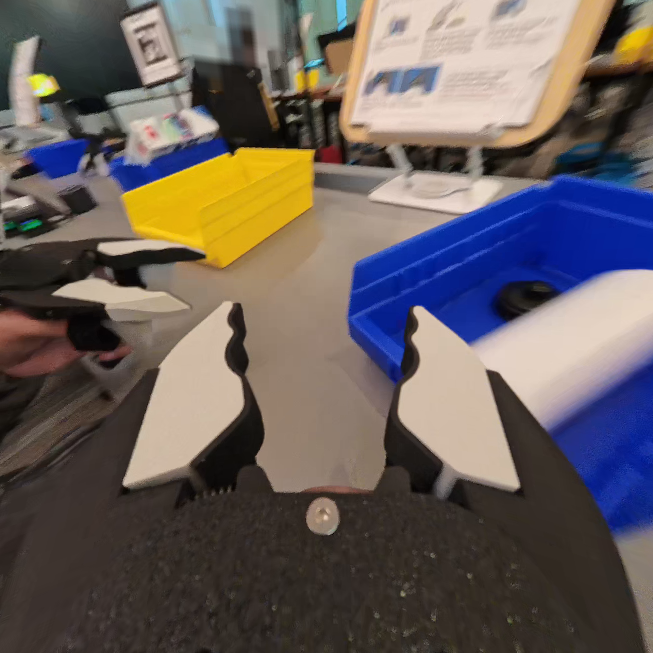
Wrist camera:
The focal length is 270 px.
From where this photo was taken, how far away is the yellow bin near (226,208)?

41.2 centimetres

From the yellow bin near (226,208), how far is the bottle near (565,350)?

43.2 centimetres

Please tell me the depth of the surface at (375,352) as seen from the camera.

23.5 centimetres

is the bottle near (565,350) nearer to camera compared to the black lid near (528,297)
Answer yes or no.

yes

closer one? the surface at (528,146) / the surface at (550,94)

the surface at (550,94)

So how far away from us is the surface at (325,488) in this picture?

20.4 centimetres

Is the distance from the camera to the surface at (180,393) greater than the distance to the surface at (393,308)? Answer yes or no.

no

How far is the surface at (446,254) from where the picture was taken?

28.1 centimetres

